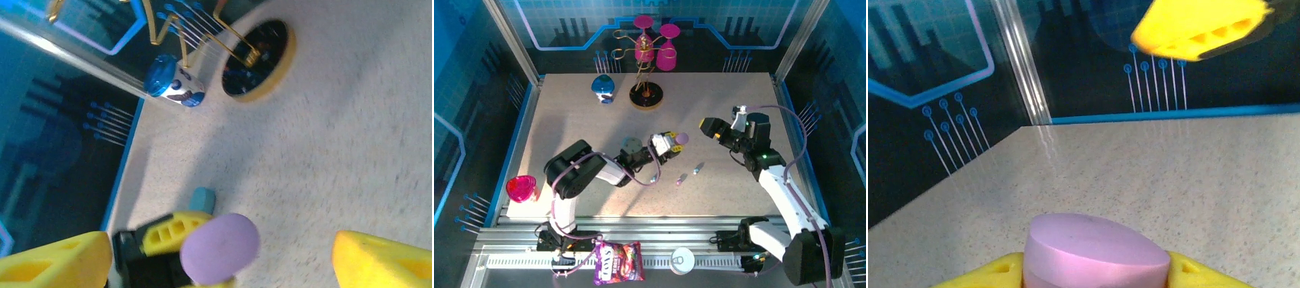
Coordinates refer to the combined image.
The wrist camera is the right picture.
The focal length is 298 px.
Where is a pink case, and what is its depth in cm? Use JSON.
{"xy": [1092, 264], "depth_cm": 6.4}
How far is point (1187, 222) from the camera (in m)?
0.303
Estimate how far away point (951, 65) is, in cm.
57.0
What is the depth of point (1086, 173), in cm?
44.9
